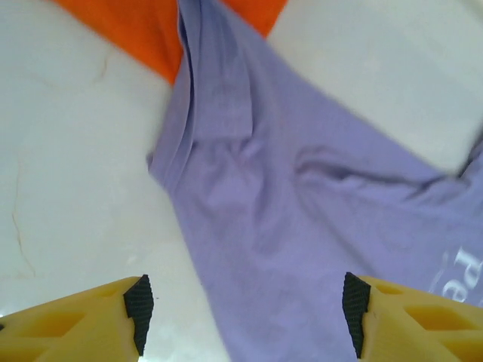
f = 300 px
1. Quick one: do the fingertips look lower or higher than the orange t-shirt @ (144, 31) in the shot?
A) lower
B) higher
A
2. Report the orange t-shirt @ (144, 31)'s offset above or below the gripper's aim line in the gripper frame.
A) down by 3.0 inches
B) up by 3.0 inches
B
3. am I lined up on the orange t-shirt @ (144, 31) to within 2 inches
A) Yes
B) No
B
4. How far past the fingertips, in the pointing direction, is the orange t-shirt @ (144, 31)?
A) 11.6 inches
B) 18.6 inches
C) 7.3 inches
C
